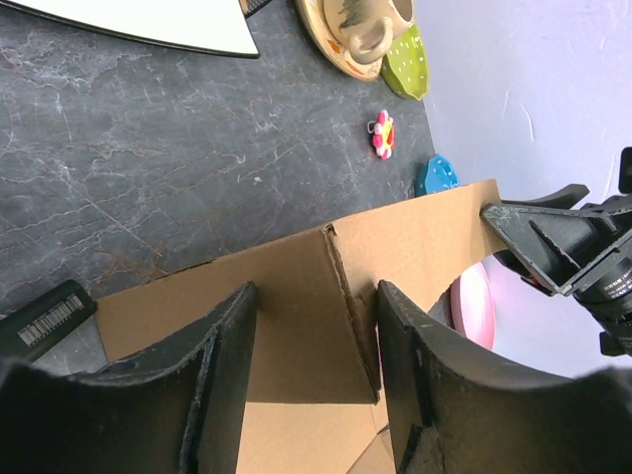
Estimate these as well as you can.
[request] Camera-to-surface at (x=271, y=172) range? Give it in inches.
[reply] About 15 inches
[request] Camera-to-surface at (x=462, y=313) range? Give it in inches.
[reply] About 29 inches
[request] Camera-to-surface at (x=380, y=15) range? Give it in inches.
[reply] About 17 inches
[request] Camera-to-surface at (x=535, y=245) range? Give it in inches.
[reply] About 12 inches
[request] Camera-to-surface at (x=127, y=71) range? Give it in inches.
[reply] About 11 inches
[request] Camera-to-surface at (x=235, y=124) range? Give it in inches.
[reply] About 14 inches
